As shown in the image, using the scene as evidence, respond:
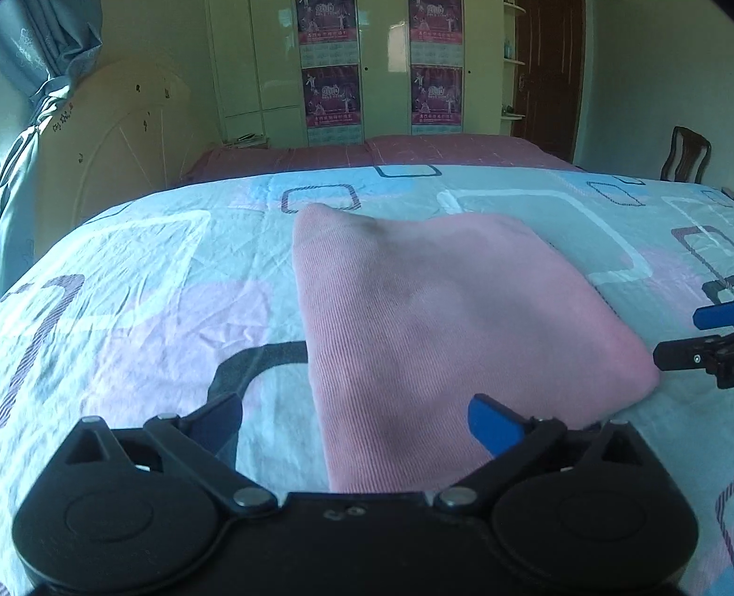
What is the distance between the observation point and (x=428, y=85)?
7.213 ft

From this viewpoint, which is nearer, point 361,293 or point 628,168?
point 361,293

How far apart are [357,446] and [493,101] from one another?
2868 mm

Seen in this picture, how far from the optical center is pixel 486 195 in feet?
1.649

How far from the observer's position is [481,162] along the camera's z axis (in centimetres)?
143.7

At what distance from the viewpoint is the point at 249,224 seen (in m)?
0.423

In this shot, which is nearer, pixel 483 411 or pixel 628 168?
pixel 483 411

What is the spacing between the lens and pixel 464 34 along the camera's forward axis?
1.956 metres

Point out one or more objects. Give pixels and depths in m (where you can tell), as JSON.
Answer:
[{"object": "brown door", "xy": [548, 74], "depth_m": 2.533}, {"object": "pink ribbed garment", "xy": [436, 314], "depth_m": 0.226}, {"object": "cream headboard", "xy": [125, 150], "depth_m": 0.926}, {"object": "patterned bed sheet", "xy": [130, 277], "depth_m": 0.330}, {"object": "chair", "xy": [685, 157]}]

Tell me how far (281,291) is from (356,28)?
7.954 ft

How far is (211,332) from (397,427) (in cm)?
17.6

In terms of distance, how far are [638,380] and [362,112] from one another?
251.6 cm

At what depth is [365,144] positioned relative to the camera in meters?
1.880

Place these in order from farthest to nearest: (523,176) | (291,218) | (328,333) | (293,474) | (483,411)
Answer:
(523,176) → (291,218) → (328,333) → (293,474) → (483,411)

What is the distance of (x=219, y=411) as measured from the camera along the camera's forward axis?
0.114 m

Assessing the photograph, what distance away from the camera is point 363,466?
15.2 cm

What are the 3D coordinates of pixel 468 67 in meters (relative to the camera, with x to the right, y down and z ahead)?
(0.762, -1.721, 2.127)

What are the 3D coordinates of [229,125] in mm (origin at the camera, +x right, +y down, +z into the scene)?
(-975, -1256, 2172)
